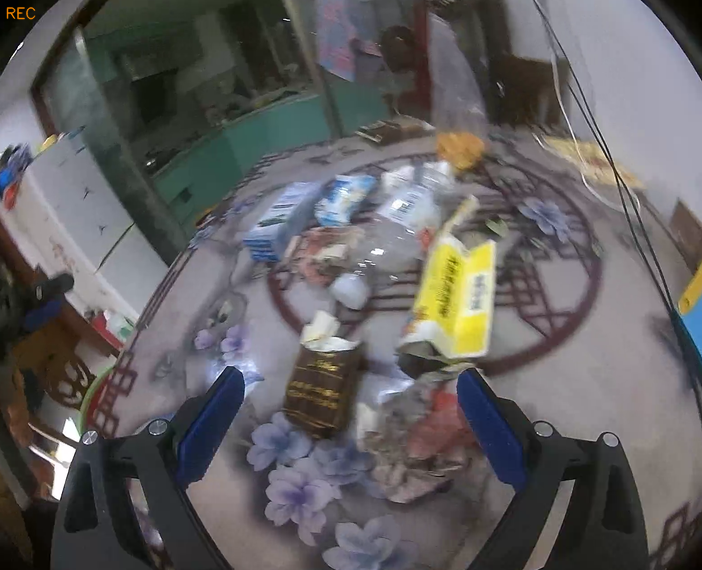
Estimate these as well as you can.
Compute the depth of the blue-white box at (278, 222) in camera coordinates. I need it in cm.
Around 33.7 cm.
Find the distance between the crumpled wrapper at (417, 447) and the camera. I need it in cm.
Around 11.8 cm.
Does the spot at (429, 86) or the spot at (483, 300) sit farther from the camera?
The spot at (429, 86).
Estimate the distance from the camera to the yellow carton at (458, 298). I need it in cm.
Around 20.4 cm.
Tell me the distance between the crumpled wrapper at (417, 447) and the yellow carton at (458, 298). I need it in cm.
Around 12.2 cm.
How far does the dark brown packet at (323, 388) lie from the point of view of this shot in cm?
Around 18.1 cm.
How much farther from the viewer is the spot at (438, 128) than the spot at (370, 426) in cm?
Around 26.8 cm.
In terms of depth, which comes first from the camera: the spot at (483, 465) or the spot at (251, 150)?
The spot at (483, 465).
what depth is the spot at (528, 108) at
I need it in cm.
Around 60.7 cm.
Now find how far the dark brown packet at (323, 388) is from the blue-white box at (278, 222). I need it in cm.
Around 22.9 cm.
